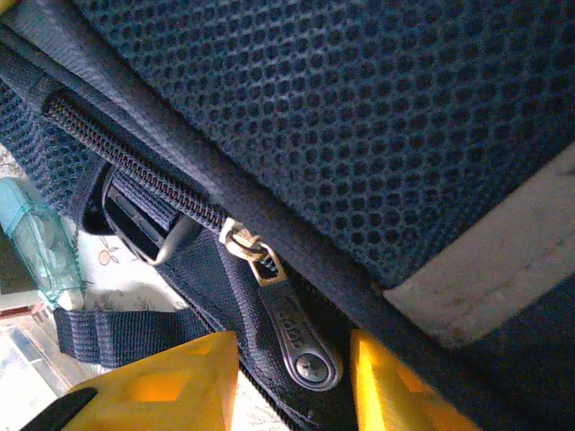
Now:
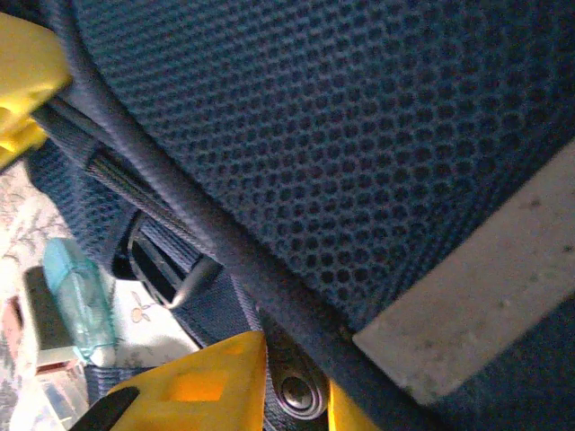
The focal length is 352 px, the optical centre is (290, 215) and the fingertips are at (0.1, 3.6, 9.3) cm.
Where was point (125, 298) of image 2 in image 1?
[91, 241]
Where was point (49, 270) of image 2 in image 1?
[3, 213]
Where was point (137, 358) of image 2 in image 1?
[107, 300]
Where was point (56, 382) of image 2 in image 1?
[21, 326]
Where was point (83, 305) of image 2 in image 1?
[44, 249]
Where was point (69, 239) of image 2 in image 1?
[23, 179]
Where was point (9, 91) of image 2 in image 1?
out of view
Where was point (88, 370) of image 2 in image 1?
[56, 313]
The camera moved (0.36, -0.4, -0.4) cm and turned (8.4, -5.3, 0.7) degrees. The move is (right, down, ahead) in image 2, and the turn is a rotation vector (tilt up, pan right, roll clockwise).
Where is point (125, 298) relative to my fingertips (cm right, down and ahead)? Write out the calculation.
In image 1: (91, 241)
Lens distortion: small
With the camera's turn undone = (91, 241) rotated by (-8.4, 5.3, -0.7) degrees = (129, 294)
Parallax in x = 129 - 125 = 4 px, too small to triangulate
Depth by eye ≈ 19.7 cm
Right of the camera = (x - centre x) × depth / focal length = (125 - 290) × 19.7 / 352 = -9.2 cm
Down from the camera = (y - centre y) × depth / focal length = (298 - 215) × 19.7 / 352 = 4.6 cm
From the fingertips = (right, down, depth) - fingertips = (-9.2, 4.6, 19.7) - (0.1, 3.6, 9.3) = (-9.3, 1.0, 10.4) cm
If I closed now, would that point be between the fingertips? no
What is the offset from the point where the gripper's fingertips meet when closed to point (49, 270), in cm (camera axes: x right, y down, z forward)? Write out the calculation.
In image 1: (3, 213)
Lens distortion: small
With the camera's turn undone = (3, 213) rotated by (-8.4, 5.3, -0.7) degrees = (51, 267)
Parallax in y = 267 - 270 = -3 px, too small to triangulate
Depth by eye ≈ 21.3 cm
Right of the camera ≈ -14.8 cm
Down from the camera ≈ 3.4 cm
From the fingertips = (right, down, depth) - fingertips = (-14.8, 3.4, 21.3) - (0.1, 3.6, 9.3) = (-14.9, -0.2, 12.0) cm
If I closed now, would that point be between the fingertips? no
